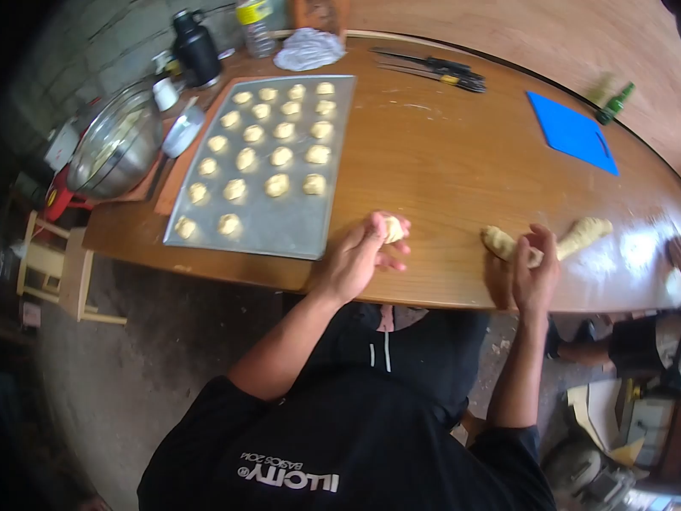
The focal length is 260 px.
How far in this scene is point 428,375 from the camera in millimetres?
505

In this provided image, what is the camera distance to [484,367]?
0.975 meters

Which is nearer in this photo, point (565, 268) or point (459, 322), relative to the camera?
point (565, 268)

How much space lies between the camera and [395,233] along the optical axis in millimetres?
314

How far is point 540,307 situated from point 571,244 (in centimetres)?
21.9

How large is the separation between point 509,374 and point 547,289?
15.6cm

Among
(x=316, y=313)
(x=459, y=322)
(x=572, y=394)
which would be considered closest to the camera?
(x=316, y=313)

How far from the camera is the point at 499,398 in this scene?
340mm

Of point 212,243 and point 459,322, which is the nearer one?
point 212,243

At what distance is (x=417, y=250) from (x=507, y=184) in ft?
0.847

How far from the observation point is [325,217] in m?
0.422

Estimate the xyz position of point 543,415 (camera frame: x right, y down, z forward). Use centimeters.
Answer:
(108.7, 91.0, 91.5)

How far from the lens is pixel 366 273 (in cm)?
31.3

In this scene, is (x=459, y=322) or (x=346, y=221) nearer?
(x=346, y=221)

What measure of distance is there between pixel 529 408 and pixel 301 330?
1.290ft

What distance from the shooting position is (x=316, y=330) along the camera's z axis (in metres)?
0.353

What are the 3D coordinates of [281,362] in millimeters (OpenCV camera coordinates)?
(-84, 147, 335)

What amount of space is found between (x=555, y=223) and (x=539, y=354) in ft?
0.951

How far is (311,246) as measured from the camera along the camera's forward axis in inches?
16.10

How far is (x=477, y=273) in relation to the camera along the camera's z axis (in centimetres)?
41.2

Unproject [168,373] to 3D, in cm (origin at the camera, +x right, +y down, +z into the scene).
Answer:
(-111.0, 72.0, 125.9)

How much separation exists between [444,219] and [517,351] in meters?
0.264

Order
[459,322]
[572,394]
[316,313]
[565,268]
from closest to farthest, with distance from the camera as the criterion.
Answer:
[316,313]
[565,268]
[459,322]
[572,394]
